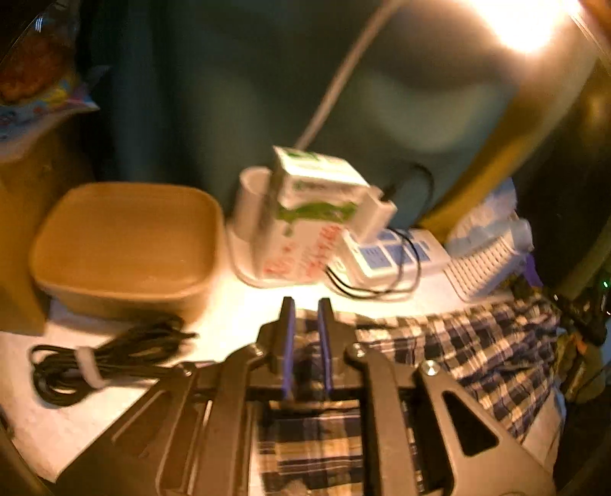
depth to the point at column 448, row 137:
170 millimeters
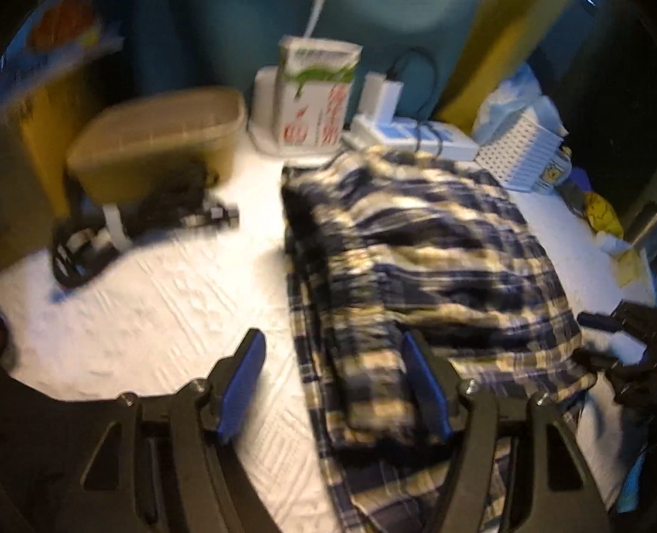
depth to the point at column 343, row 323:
113 millimeters
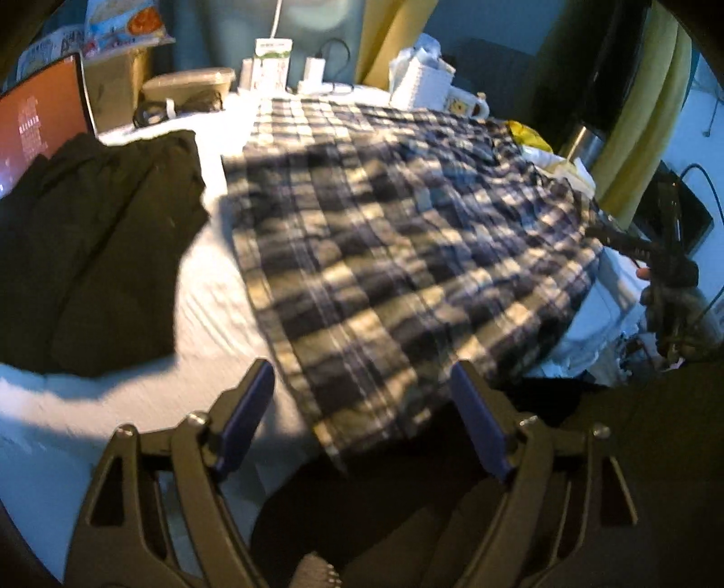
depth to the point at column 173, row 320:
125 millimeters
